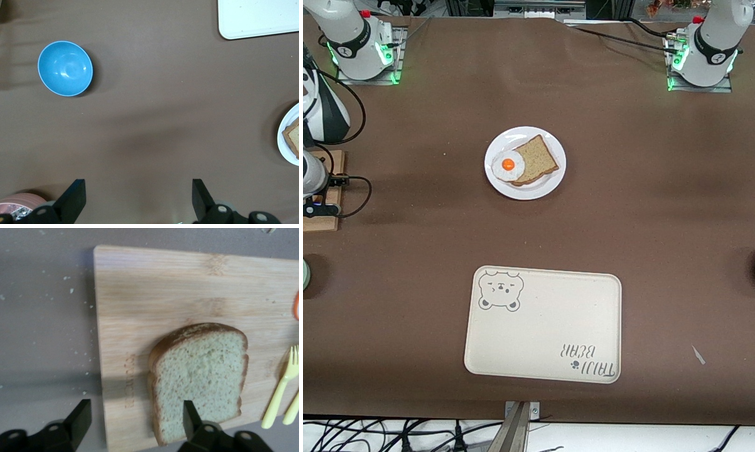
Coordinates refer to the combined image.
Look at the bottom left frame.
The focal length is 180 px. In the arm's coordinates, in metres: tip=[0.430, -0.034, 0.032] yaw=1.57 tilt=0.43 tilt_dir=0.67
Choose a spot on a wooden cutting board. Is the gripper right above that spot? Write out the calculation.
Wooden cutting board: at (154, 298)
Going straight down, the gripper lands at: (132, 388)
Error right in the image: about 0.023 m
Error up in the image: about 0.092 m
Image right, in the arm's axes = (cos(yaw), sin(yaw)) = (cos(1.57), sin(1.57)) = (0.001, 1.000)
Image up, in the arm's axes = (-sin(yaw), cos(yaw)) = (-1.000, 0.001)
Move = error right * image right + error up * image up = 0.023 * (0.001, 1.000) + 0.092 * (-1.000, 0.001) = (-0.092, 0.023) m
Target = tip + move = (0.430, -0.034) + (-0.092, 0.023) = (0.338, -0.011) m
Distance to move = sqrt((-0.092)^2 + 0.023^2) = 0.095 m
Lined up (within 0.02 m)? 0.095 >= 0.02, so no
